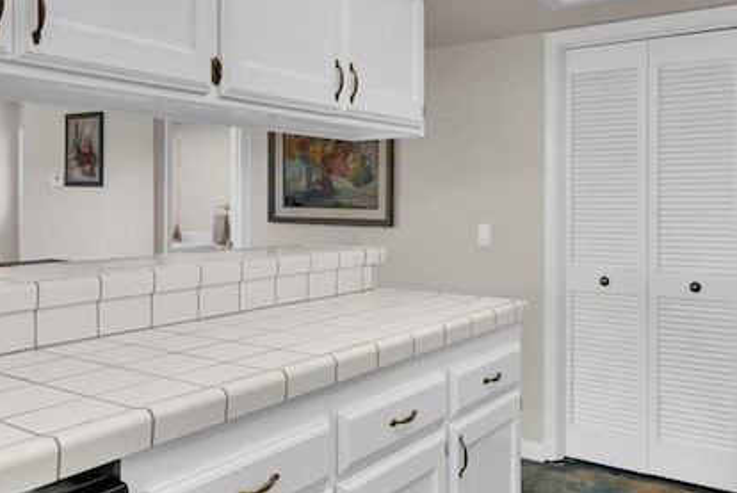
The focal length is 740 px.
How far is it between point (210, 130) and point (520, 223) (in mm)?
1495

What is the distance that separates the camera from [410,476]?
1.71m

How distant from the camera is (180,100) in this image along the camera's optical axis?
5.81 ft

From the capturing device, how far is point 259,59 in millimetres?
1970

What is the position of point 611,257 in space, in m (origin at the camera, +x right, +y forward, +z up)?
(1.11, 3.39, -0.05)

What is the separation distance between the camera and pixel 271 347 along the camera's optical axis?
1.57m

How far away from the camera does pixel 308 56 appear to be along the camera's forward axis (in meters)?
2.14

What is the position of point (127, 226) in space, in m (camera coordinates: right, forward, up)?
(-0.83, 2.59, 0.07)

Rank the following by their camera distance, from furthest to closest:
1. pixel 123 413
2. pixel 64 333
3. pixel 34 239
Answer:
pixel 34 239 → pixel 64 333 → pixel 123 413

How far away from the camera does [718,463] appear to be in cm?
312

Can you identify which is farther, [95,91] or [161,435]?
[95,91]

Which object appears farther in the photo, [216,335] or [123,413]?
[216,335]

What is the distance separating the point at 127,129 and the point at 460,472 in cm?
153

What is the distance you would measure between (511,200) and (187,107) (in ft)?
6.73

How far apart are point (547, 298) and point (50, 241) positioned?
219 cm

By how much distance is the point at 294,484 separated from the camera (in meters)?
1.37

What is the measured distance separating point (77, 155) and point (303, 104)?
0.81 metres

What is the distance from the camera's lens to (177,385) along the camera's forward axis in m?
1.25

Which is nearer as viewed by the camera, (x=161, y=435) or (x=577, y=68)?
(x=161, y=435)

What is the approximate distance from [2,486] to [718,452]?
3.02m

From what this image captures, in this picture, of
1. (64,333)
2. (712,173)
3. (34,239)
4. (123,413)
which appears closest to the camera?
(123,413)

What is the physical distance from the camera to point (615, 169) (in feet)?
11.1

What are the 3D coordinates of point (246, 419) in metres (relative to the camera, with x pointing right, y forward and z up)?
(-0.21, 1.29, -0.30)
